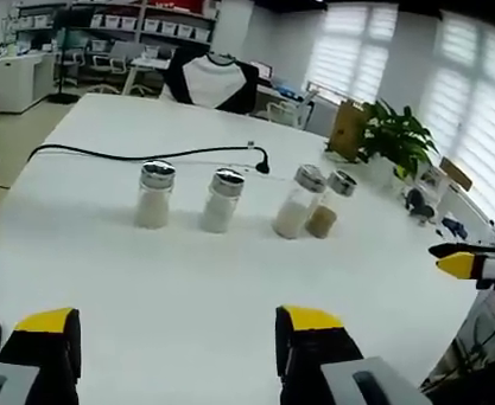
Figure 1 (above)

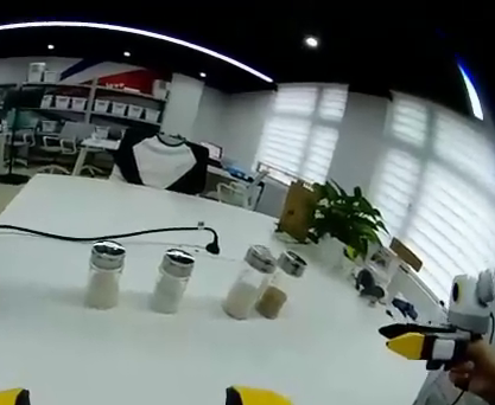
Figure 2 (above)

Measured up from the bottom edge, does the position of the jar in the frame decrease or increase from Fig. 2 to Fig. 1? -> Increase.
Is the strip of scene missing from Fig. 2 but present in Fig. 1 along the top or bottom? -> Bottom.
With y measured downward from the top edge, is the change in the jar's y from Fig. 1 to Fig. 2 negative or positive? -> Positive.
